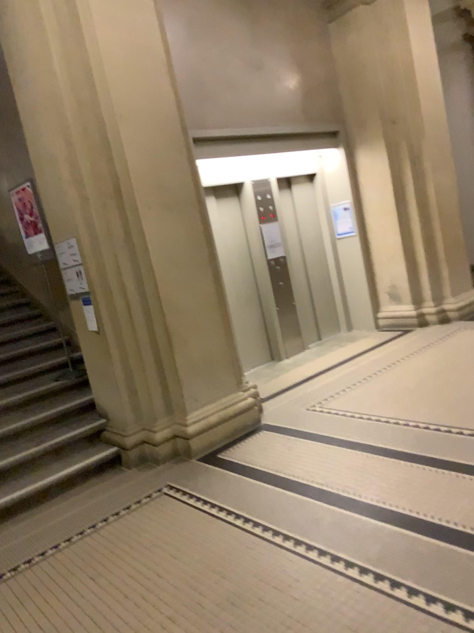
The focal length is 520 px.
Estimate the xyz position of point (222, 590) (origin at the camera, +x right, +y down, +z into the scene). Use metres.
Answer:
(-0.06, 1.25, 2.32)

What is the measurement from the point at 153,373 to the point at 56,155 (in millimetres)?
1784

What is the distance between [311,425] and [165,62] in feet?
9.89

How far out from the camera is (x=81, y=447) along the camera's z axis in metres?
4.21

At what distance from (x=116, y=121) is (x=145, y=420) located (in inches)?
89.6

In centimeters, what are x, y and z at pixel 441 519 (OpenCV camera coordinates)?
(99, 100, 250)

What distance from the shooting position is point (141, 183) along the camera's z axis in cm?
382

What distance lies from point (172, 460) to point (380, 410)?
164 cm

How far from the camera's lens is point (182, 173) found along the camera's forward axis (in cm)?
407

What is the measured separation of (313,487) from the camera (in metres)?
3.08

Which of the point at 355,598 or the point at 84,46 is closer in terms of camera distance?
the point at 355,598

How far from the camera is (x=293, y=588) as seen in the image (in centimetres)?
224

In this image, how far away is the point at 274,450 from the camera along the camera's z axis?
12.3 feet

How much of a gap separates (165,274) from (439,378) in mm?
2461

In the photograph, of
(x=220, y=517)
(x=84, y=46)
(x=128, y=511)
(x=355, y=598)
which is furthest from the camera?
(x=84, y=46)

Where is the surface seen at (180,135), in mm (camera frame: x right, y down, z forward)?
(-439, -1367, 4109)

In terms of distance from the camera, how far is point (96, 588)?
254 cm

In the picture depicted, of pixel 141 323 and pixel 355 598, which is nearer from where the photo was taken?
pixel 355 598

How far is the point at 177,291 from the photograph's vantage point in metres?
4.00

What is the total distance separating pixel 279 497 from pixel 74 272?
2338mm

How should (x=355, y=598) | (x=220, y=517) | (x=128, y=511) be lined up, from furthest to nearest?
(x=128, y=511) → (x=220, y=517) → (x=355, y=598)

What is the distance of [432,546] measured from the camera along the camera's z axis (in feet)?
7.57

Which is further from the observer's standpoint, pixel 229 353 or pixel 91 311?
pixel 229 353
